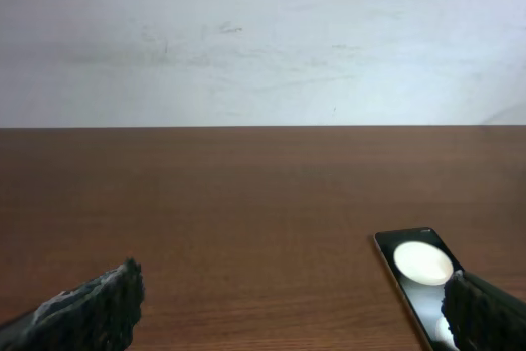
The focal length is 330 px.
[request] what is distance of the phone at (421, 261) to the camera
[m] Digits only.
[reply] 0.325
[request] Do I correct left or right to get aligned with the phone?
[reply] right
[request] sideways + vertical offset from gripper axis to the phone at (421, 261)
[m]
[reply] right 0.122, down 0.153
